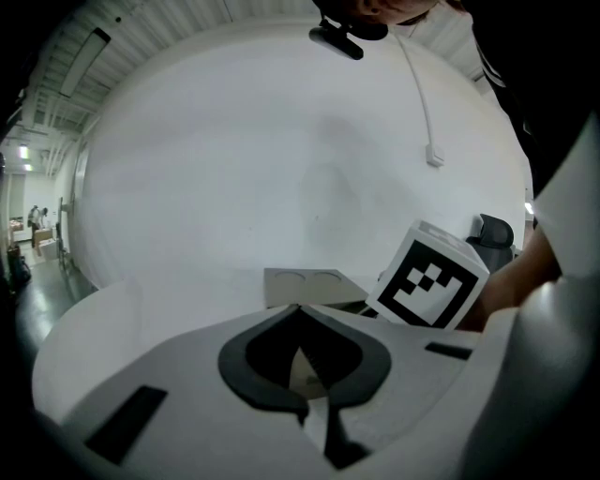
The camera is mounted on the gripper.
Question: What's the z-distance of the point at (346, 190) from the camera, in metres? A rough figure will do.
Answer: 0.50 m

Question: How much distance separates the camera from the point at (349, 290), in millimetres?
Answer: 308 mm

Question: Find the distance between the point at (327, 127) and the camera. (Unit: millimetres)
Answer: 464 mm

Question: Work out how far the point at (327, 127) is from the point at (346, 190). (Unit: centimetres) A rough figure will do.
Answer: 27 cm

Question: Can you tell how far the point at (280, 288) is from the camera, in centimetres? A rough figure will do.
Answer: 28 cm

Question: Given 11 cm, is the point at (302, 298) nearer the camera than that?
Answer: No

